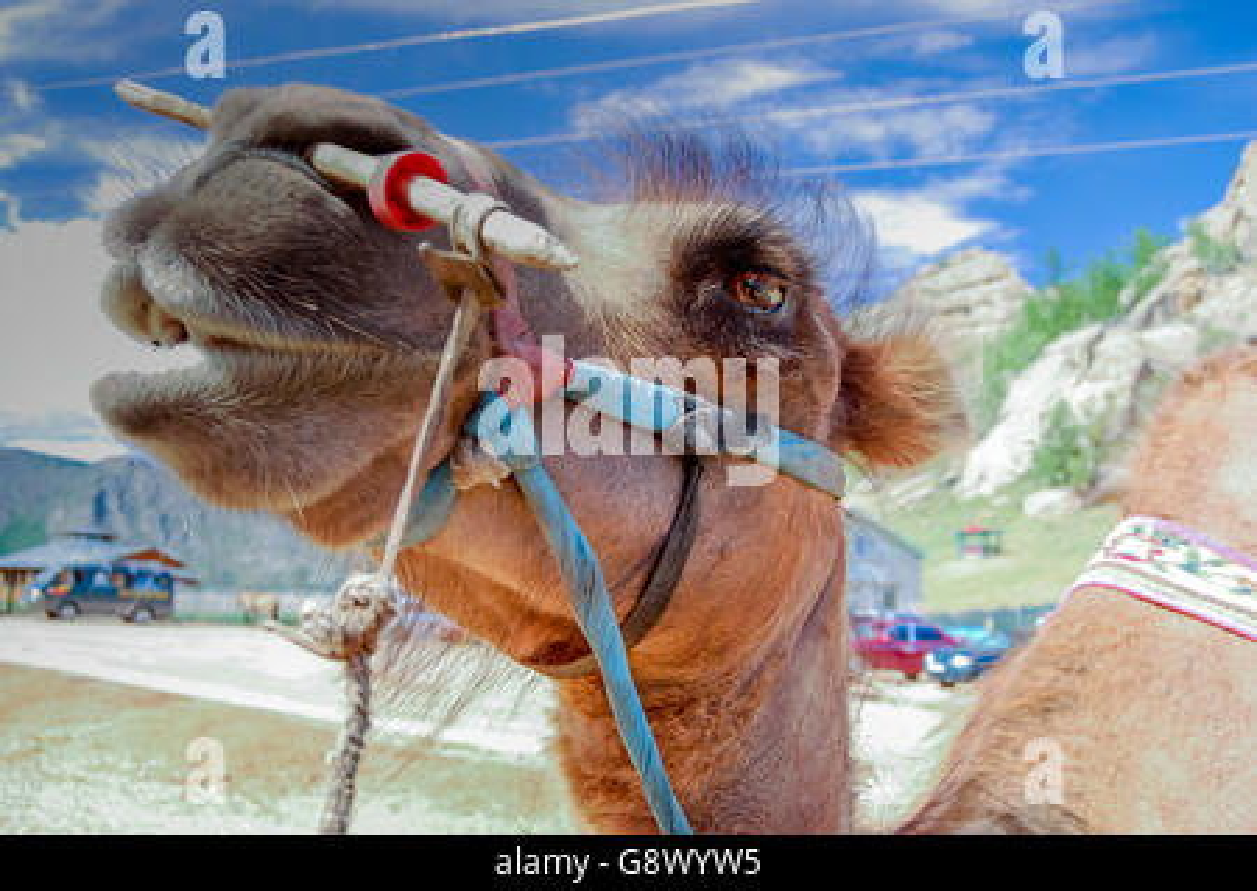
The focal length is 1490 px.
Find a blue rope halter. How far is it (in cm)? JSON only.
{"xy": [582, 557], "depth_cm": 98.0}
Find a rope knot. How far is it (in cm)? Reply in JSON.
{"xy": [344, 621], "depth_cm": 91.0}
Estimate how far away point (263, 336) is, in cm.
84.3
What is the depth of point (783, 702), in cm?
123.1
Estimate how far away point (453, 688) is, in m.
1.285
